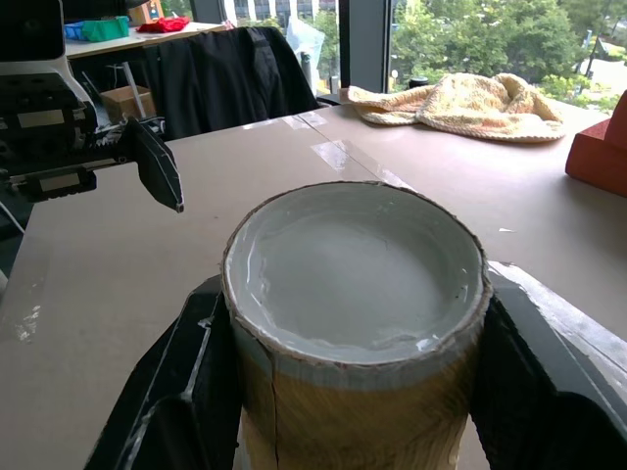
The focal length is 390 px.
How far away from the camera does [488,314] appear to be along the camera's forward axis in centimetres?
6.9

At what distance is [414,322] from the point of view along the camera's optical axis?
67mm

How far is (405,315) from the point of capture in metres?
0.068

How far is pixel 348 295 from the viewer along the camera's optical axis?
0.072 metres

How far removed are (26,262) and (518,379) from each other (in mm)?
431

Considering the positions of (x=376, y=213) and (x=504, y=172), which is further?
(x=504, y=172)

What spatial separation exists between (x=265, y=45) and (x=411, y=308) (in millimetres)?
1024

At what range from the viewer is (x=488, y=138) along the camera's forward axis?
1.684ft

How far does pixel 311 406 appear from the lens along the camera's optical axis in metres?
0.064

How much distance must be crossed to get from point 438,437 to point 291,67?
102.7cm

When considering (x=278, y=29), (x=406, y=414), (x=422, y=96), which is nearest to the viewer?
(x=406, y=414)

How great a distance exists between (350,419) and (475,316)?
0.089 ft

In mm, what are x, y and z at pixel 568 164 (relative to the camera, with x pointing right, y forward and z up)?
(282, 415, 76)

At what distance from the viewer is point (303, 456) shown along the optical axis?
7.1cm

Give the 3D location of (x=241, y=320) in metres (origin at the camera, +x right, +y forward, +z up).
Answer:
(-0.011, 0.066, -0.015)

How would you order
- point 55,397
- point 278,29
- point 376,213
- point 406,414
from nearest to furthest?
1. point 406,414
2. point 376,213
3. point 55,397
4. point 278,29

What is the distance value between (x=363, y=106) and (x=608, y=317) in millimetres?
474

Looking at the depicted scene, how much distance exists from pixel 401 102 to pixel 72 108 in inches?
20.10

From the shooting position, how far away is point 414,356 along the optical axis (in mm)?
60

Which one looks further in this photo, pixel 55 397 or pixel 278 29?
pixel 278 29

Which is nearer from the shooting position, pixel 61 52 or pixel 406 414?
pixel 406 414

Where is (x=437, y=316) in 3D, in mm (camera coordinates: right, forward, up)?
(22, 67, -14)

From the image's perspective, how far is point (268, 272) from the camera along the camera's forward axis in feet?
0.250
